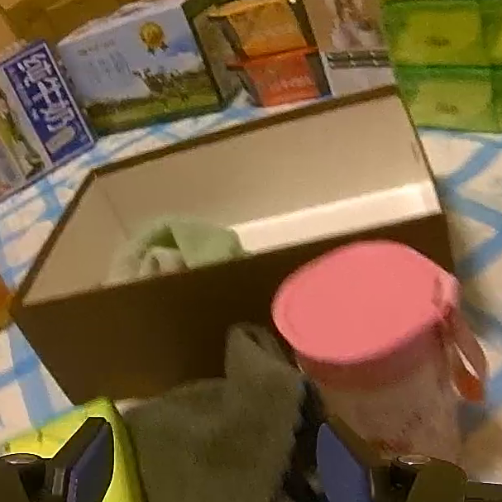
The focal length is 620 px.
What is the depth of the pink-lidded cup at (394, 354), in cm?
32.0
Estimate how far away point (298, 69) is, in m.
0.898
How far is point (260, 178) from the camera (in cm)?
64.3
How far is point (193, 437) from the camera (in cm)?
36.1
